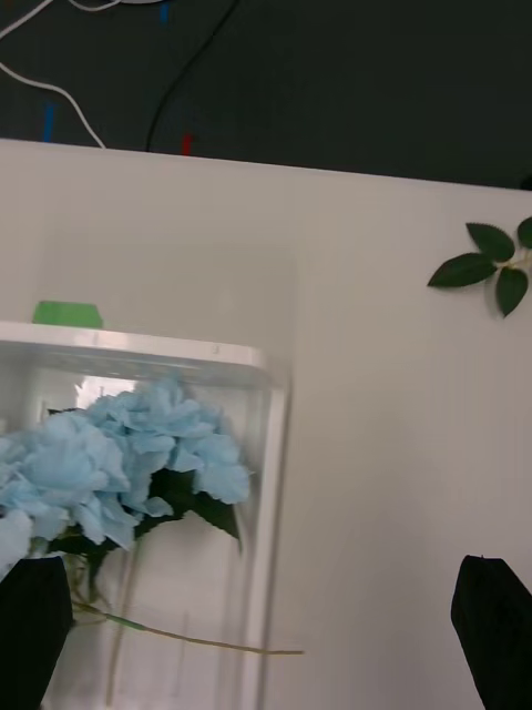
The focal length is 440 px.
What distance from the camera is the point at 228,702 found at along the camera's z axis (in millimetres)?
391

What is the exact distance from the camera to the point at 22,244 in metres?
0.442

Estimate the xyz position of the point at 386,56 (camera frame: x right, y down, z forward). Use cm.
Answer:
(38.9, -95.0, 136.3)

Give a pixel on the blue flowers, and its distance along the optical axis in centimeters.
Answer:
[123,456], 33.8 centimeters

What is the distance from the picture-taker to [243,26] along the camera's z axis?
1328 mm

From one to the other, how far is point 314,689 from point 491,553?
8.74 inches

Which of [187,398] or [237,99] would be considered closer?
[187,398]

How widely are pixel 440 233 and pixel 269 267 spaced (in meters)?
0.197

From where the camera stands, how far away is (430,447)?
452 mm

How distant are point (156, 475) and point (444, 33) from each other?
1.679m

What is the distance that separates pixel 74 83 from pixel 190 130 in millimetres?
360

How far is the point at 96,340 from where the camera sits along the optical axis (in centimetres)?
32.3

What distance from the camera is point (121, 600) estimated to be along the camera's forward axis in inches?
15.69

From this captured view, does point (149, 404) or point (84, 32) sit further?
point (84, 32)

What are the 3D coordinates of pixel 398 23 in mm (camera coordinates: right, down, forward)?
(433, -1066, 1380)

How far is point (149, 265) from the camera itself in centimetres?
45.1

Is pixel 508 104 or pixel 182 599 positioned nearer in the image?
pixel 182 599

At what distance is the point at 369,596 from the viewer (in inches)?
16.84
